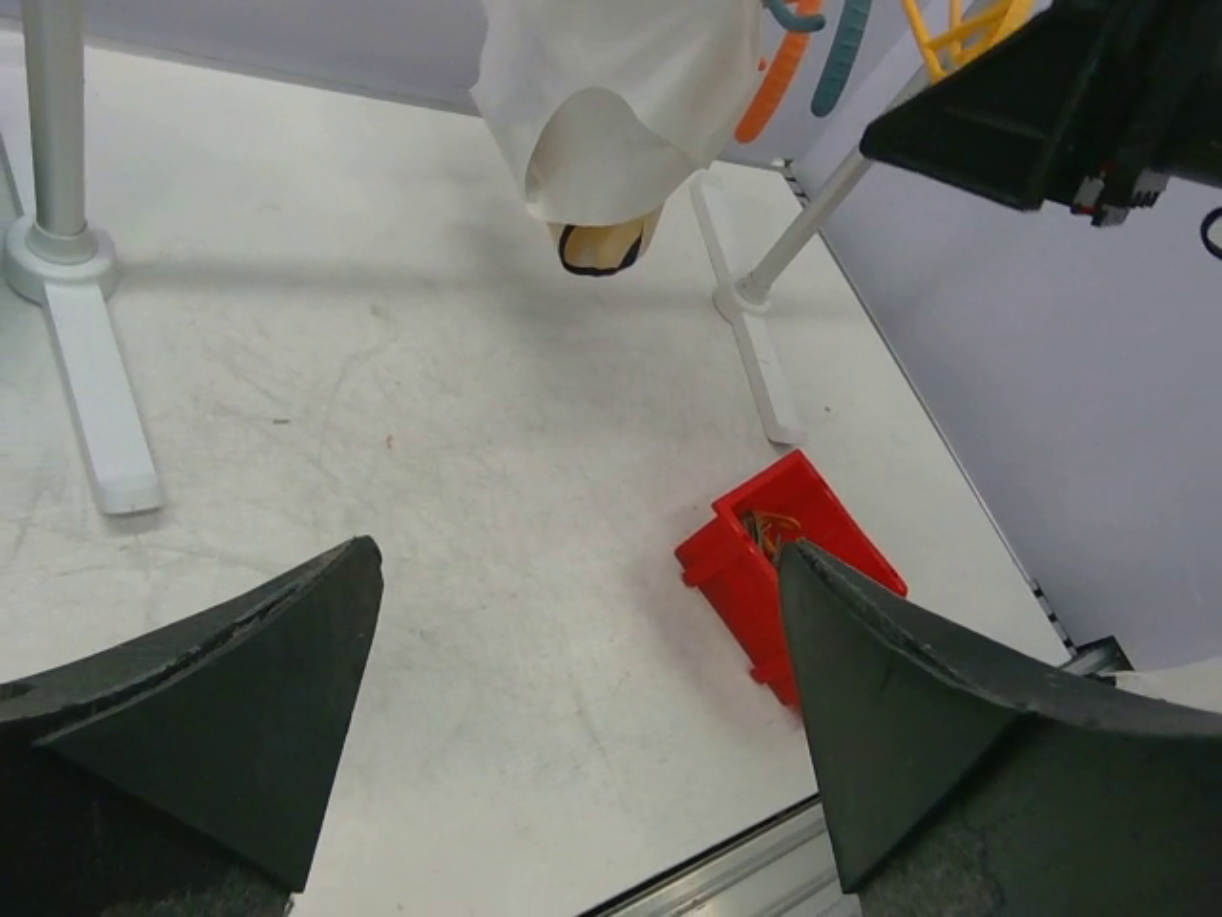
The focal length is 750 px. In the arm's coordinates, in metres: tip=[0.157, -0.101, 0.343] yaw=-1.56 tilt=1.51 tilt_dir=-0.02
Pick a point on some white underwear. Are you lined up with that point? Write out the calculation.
White underwear: at (611, 86)
Where the gripper would land if it went straight down: (309, 819)
Gap right in the picture ≈ 0.040 m
Gap up in the picture ≈ 0.338 m
Picture right, in the arm's axes = (cos(yaw), sin(yaw)) = (cos(-1.56), sin(-1.56)) = (0.011, -1.000)
Picture up, in the arm's axes = (-sin(yaw), cos(yaw)) = (1.000, 0.011)
Move = gap right * picture right + gap up * picture up = 0.040 * (0.011, -1.000) + 0.338 * (1.000, 0.011) = (0.338, -0.036) m
Goal = tip + move = (0.157, -0.101) + (0.338, -0.036) = (0.495, -0.137) m
Length of the move = sqrt(0.338^2 + (-0.036)^2) = 0.340 m
Lined up (within 0.02 m)? 0.340 >= 0.02, so no
